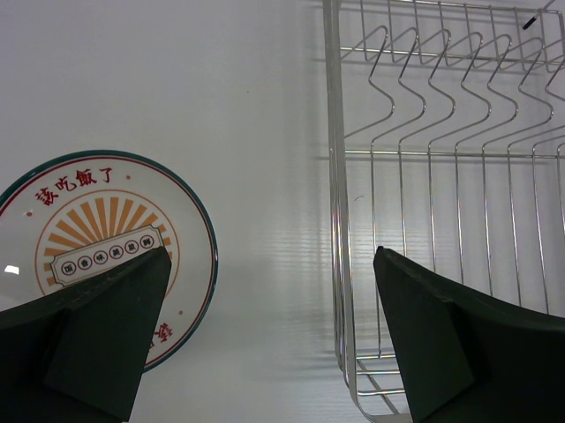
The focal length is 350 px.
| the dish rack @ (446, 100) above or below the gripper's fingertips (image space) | above |
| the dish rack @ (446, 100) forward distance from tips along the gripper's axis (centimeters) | 25.8 |
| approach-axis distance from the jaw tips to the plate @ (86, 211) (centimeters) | 11.9 |
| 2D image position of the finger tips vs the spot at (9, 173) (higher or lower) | lower |
